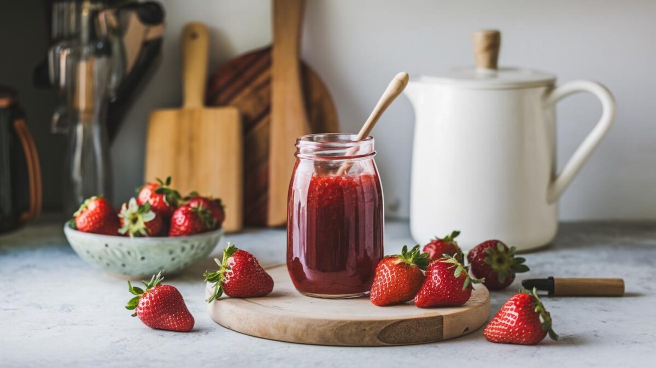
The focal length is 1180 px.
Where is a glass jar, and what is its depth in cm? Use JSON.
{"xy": [334, 216], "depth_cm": 87.2}
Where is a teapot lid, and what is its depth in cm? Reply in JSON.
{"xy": [492, 69], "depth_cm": 107.3}
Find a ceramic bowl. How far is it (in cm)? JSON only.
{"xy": [141, 251], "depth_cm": 95.9}
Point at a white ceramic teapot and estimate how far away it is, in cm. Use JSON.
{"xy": [493, 151], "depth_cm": 104.9}
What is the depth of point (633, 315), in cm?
90.0
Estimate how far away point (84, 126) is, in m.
1.148
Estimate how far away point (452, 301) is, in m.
0.850
